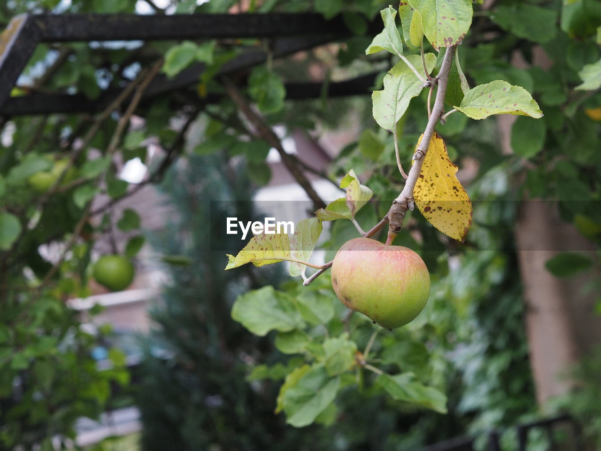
When the thin twig at pixel (103, 175) and the brown woody stem at pixel (420, 150) are compared by camera distance, the farther is the thin twig.
The green leaf at pixel (499, 101) appears at a camera distance of 687mm.
The span of the yellow leaf at pixel (442, 193) from edge to edge is 38mm.
A gripper closing on the apple at pixel (381, 281) needs an opening of about 74mm.
The physical length of the yellow leaf at pixel (442, 193) comes to roughly 83mm.
